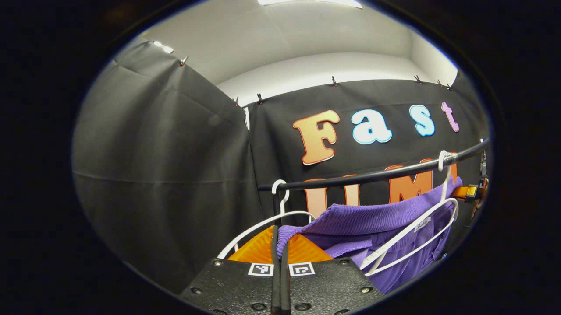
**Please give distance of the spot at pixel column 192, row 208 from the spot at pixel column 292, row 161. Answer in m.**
Estimated: 0.572m.

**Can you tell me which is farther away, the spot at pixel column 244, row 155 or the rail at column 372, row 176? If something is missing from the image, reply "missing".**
My answer is the spot at pixel column 244, row 155.

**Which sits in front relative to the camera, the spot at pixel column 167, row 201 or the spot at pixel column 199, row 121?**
The spot at pixel column 167, row 201 is in front.

